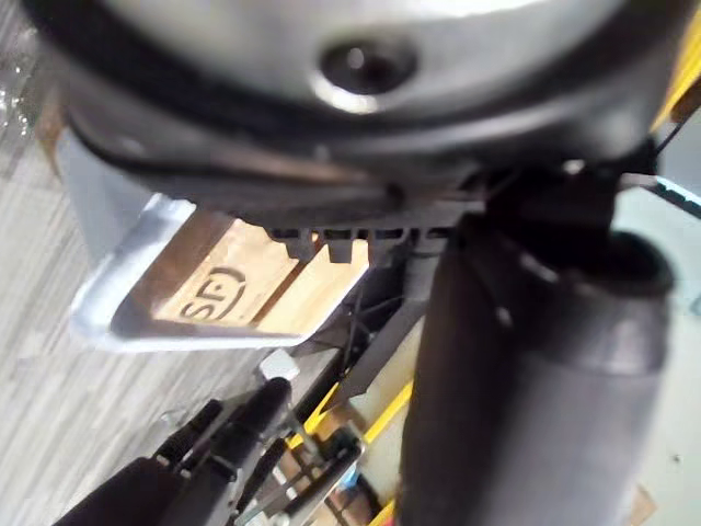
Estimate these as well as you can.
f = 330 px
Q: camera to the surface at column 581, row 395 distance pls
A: 4.3 cm
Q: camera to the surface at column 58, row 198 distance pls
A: 72.0 cm
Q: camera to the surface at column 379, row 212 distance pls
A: 6.6 cm
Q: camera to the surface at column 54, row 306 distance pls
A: 87.5 cm
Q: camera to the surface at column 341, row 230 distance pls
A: 9.9 cm
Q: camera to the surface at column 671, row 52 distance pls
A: 3.8 cm
